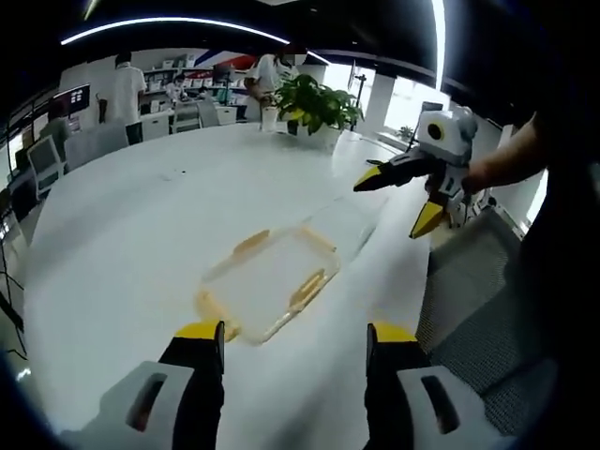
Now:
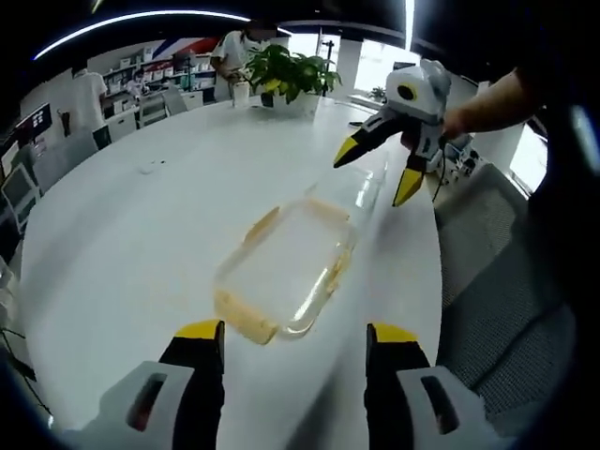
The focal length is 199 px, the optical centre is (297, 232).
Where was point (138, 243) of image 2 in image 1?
[147, 237]
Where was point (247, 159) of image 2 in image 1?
[258, 183]
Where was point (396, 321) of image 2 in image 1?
[356, 351]
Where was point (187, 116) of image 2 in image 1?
[217, 131]
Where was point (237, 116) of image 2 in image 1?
[262, 140]
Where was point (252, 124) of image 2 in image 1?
[275, 149]
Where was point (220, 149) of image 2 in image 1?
[237, 169]
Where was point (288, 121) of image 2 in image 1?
[309, 151]
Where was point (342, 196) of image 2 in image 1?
[334, 230]
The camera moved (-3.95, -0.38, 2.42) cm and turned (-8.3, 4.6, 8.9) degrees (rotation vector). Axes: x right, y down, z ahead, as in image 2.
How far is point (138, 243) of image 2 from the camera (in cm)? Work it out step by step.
In image 1: (147, 237)
Lens distortion: too large to triangulate
Depth by eye: about 21.1 cm
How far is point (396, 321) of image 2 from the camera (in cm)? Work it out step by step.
In image 1: (356, 351)
Lens distortion: too large to triangulate
Depth by eye: about 18.0 cm
